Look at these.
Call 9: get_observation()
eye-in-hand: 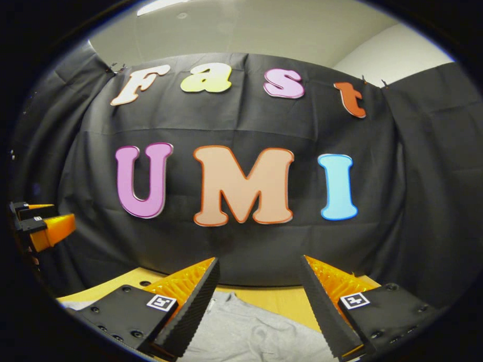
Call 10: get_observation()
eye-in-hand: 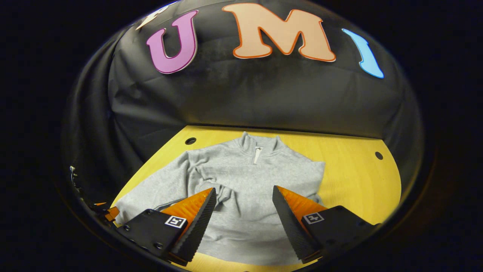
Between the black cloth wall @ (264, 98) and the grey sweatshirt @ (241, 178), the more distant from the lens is the black cloth wall.
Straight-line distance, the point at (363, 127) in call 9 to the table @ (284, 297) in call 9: 983 millimetres.
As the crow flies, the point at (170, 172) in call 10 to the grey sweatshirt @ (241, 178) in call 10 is 236 millimetres.
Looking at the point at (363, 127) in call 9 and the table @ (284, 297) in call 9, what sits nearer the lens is the table @ (284, 297) in call 9.
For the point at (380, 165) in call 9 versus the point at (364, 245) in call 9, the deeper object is the point at (380, 165) in call 9.
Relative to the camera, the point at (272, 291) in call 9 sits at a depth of 537 millimetres.
